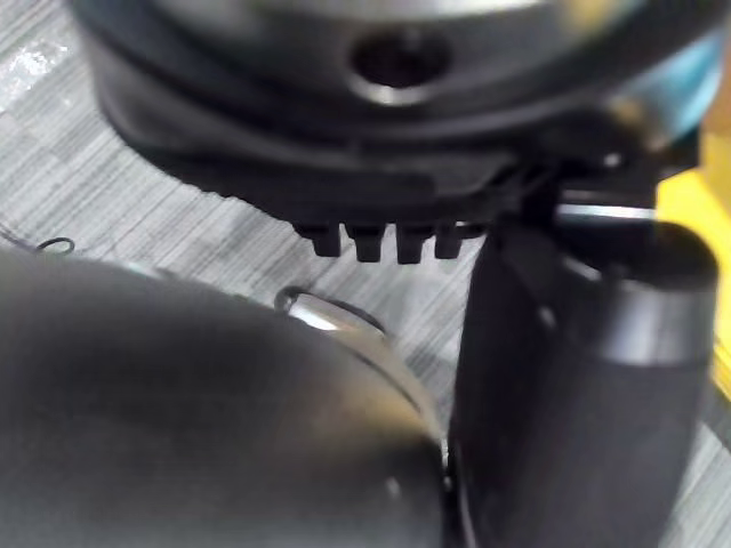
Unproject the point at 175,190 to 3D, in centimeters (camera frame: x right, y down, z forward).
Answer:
(-34.4, -17.4, 57.4)

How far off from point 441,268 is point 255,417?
60.1 centimetres

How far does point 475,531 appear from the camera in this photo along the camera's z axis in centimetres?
6.4

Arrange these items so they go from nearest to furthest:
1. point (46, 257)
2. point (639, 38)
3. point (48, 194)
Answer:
point (639, 38)
point (46, 257)
point (48, 194)

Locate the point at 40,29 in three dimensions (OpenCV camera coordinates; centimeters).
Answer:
(-56.1, -43.9, 53.5)

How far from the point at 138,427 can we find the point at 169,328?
20 mm

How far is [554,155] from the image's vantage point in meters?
0.046

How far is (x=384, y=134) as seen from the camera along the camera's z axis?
0.044 metres

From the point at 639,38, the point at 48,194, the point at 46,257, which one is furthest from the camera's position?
the point at 48,194

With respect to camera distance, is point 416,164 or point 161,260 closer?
point 416,164

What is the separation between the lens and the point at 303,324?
0.089m

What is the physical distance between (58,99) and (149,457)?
0.779 meters

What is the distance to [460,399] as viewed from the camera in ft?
0.207

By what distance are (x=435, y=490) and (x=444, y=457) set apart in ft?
0.081

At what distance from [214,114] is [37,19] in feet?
2.790

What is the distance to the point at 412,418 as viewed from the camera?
0.279 feet

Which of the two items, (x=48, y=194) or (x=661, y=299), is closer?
(x=661, y=299)

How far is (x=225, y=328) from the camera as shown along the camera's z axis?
0.244 ft

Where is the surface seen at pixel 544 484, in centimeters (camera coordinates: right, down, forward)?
(2.2, 2.5, 4.5)

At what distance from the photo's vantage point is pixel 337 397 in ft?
0.243

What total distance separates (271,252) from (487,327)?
1.915 feet

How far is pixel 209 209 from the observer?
1.908ft

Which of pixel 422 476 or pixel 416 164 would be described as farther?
pixel 422 476
